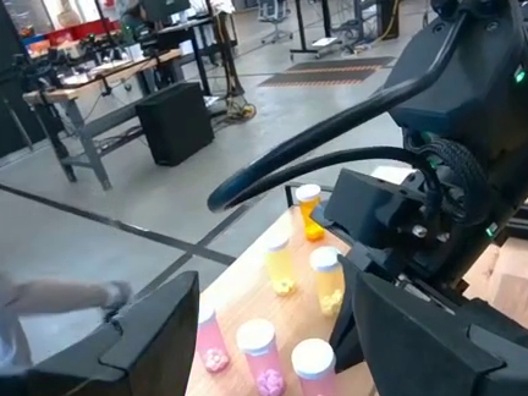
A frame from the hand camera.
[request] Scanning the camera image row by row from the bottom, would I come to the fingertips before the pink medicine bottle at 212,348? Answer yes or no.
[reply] No.
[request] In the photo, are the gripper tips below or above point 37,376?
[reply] In the photo, the gripper tips are above point 37,376.
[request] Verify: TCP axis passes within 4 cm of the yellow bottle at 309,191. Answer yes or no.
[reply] no
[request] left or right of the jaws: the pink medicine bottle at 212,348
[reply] Left!
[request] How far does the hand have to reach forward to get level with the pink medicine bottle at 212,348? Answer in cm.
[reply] 16.9 cm.
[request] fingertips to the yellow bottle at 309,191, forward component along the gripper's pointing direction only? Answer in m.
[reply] Something like 0.322 m.
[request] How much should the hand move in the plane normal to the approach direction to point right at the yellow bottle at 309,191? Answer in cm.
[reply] Move 5.6 cm right and 6.0 cm down.
